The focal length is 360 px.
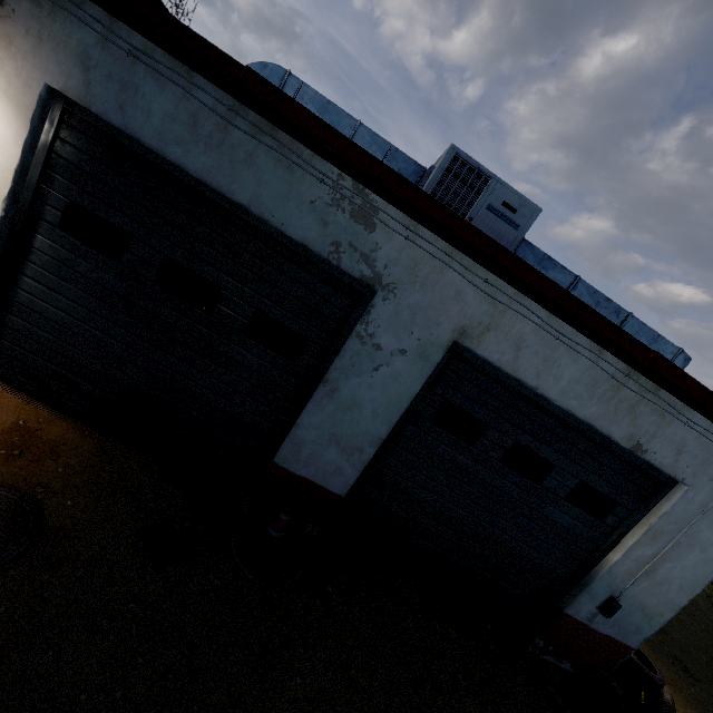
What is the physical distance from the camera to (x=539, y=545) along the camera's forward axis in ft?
16.1

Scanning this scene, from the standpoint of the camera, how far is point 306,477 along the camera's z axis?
14.4 feet

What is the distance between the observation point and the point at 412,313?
12.7 feet

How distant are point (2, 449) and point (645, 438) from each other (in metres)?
7.05

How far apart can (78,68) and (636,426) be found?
22.5 feet

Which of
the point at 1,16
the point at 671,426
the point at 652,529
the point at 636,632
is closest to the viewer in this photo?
the point at 1,16

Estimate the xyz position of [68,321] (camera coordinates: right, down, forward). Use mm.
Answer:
(-3247, -396, 4020)

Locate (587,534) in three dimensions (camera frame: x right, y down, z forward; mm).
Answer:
(3151, 2422, 4859)

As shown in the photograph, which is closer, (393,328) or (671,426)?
(393,328)

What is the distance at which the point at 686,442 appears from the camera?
4309mm

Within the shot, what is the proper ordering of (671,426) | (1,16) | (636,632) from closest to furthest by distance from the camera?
(1,16)
(671,426)
(636,632)

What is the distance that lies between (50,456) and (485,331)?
483cm

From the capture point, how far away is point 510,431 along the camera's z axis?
4438mm

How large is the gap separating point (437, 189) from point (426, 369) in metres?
2.24

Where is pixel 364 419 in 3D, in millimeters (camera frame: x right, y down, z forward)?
(98, 740, 4191)

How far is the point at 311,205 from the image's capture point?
3561 mm

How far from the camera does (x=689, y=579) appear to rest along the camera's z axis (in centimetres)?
488

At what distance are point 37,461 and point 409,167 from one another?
5.36m

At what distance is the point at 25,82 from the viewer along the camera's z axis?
128 inches

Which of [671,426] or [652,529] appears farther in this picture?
[652,529]

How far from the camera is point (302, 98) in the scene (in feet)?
14.4

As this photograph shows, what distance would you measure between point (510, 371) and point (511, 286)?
952 mm
